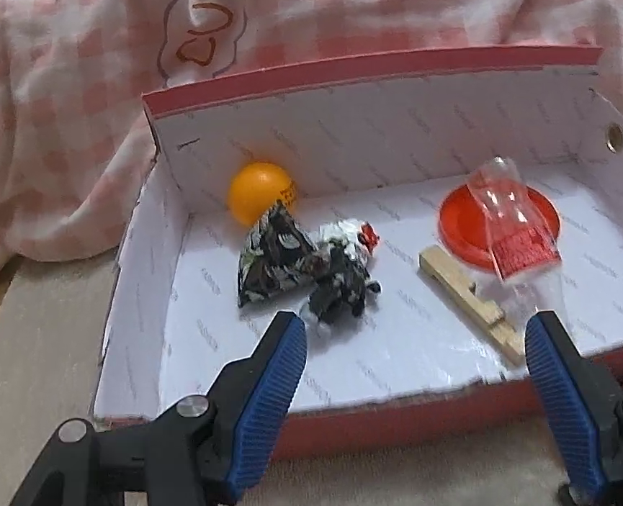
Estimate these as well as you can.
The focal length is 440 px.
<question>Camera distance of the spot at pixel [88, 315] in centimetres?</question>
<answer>24.6</answer>
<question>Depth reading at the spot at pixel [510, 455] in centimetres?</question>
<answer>15.6</answer>
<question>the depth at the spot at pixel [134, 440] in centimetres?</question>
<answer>8.0</answer>
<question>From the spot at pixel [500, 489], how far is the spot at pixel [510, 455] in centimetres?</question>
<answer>1.6</answer>
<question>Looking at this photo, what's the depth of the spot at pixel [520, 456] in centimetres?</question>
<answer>15.5</answer>
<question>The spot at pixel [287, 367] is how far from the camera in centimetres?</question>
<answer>10.9</answer>
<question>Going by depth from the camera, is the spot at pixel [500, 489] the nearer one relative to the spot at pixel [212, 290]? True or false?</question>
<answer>True</answer>
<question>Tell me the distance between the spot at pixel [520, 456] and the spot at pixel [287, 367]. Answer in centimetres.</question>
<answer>11.5</answer>
